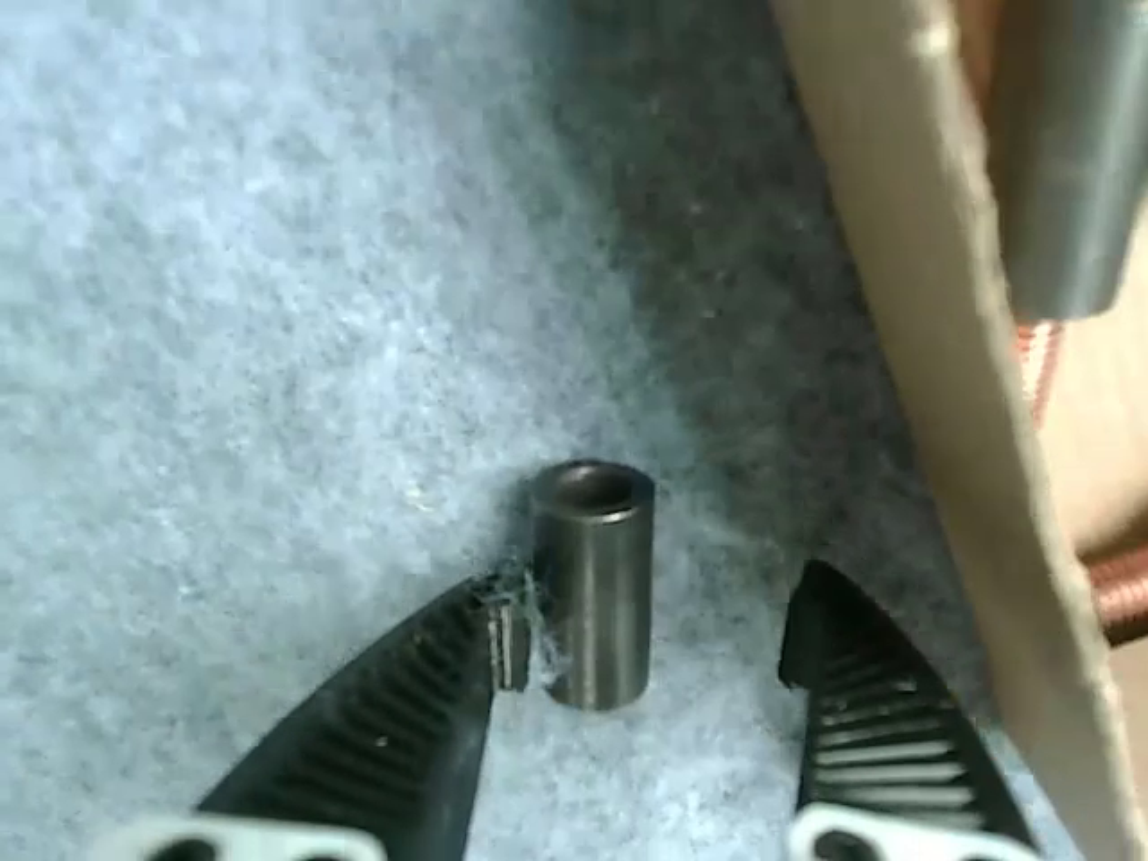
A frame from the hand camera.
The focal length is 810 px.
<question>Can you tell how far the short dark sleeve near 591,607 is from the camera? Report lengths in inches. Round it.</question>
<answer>Roughly 4 in.</answer>
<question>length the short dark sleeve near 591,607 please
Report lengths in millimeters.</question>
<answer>Roughly 36 mm.</answer>
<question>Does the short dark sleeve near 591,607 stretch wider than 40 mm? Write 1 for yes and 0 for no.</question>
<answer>0</answer>
